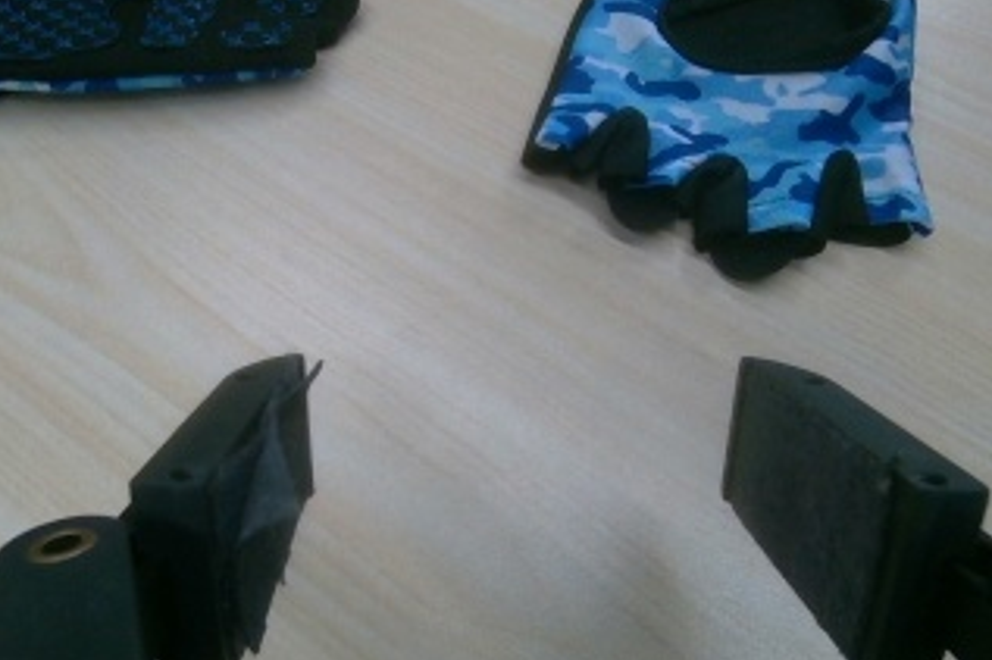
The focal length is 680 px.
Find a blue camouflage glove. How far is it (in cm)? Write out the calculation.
Position in the image: (749, 120)
Opposite edges: (533, 128), (909, 128)
Size in the image = 909 - 533 = 376 px
Actual size ≈ 9.0 cm
Depth = focal length * actual size / size in the image = 680 * 9.0 / 376 = 16.3 cm
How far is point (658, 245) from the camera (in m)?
0.158
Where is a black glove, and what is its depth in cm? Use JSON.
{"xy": [107, 26], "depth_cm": 17.8}
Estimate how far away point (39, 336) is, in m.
0.150
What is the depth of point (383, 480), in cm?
13.3
